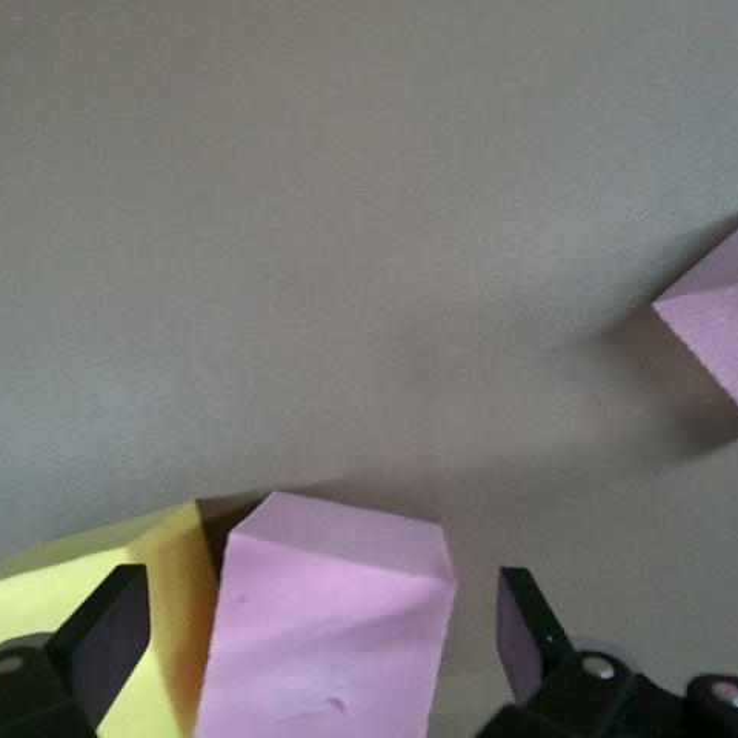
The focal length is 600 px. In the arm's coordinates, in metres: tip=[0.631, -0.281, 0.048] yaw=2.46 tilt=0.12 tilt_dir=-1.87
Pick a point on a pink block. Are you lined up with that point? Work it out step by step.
Pink block: pixel (326, 631)
Spot straight below the gripper: (322, 600)
Gap right in the image ≈ 0.002 m
Gap up in the image ≈ -0.006 m
Image right, in the arm's axes = (cos(yaw), sin(yaw)) = (cos(2.46), sin(2.46)) = (-0.777, 0.630)
Image up, in the arm's axes = (-sin(yaw), cos(yaw)) = (-0.630, -0.777)
Move = gap right × image right + gap up × image up = 0.002 × (-0.777, 0.630) + (-0.006) × (-0.630, -0.777) = (0.002, 0.006) m
Goal = tip + move = (0.631, -0.281) + (0.002, 0.006) = (0.633, -0.275) m
Distance to move = √(0.002² + 0.006²) = 0.006 m
Lined up (within 0.02 m)? 0.006 < 0.02, so yes
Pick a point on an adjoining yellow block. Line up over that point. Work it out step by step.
Adjoining yellow block: pixel (65, 591)
Spot straight below the gripper: (322, 600)
Gap right in the image ≈ -0.070 m
Gap up in the image ≈ 0.005 m
Image right, in the arm's axes = (cos(yaw), sin(yaw)) = (cos(2.46), sin(2.46)) = (-0.777, 0.630)
Image up, in the arm's axes = (-sin(yaw), cos(yaw)) = (-0.630, -0.777)
Move = gap right × image right + gap up × image up = -0.070 × (-0.777, 0.630) + 0.005 × (-0.630, -0.777) = (0.051, -0.048) m
Goal = tip + move = (0.631, -0.281) + (0.051, -0.048) = (0.682, -0.329) m
Distance to move = √(0.051² + (-0.048)²) = 0.070 m
Lined up already (within 0.02 m)? 0.070 ≥ 0.02, so no
